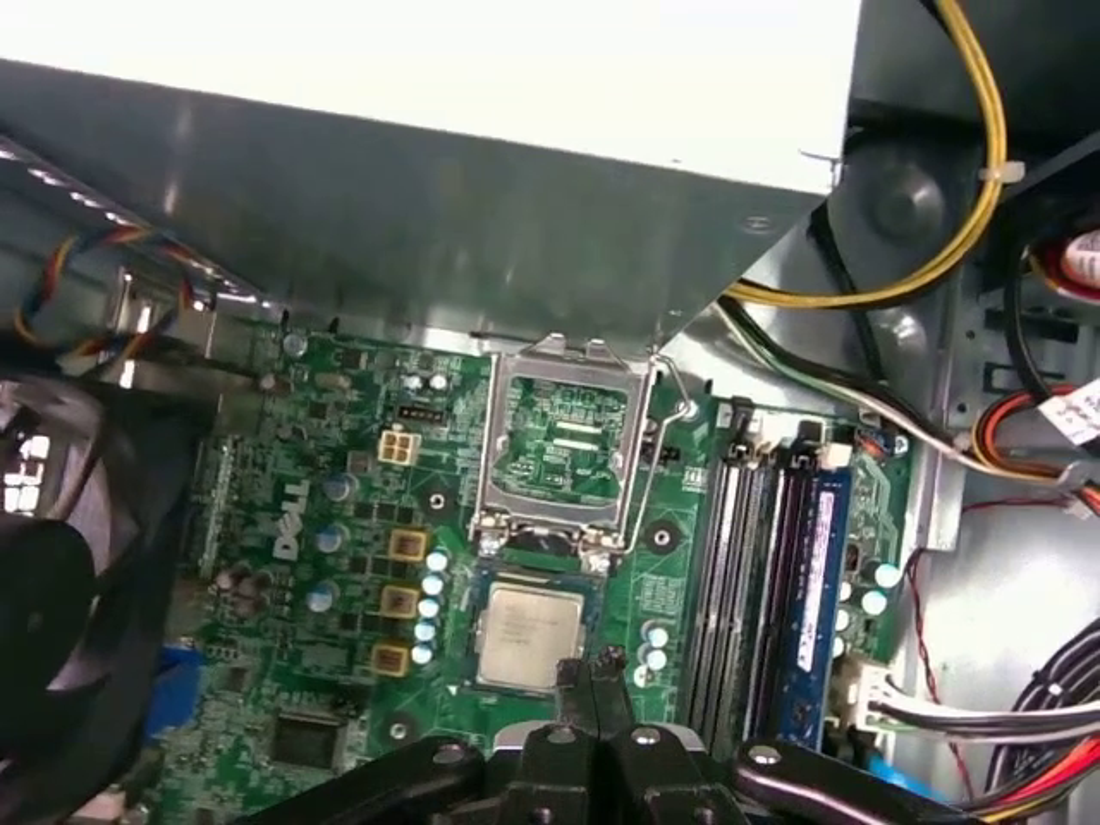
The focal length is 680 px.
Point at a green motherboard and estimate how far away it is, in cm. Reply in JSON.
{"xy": [346, 569], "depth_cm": 22.3}
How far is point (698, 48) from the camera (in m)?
0.09
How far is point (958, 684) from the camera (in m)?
0.24
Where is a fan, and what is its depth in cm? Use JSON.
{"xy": [69, 586], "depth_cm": 13.4}
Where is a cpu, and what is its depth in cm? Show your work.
Location: (528, 635)
Edge pixels: (479, 626), (582, 644)
Apparent size = √((582 − 479)² + (644 − 626)²) = 105 px
Actual size ≈ 3.4 cm
Depth = focal length × actual size ÷ apparent size = 680 × 3.4 ÷ 105 = 22.0 cm
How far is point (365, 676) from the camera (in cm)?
22.1
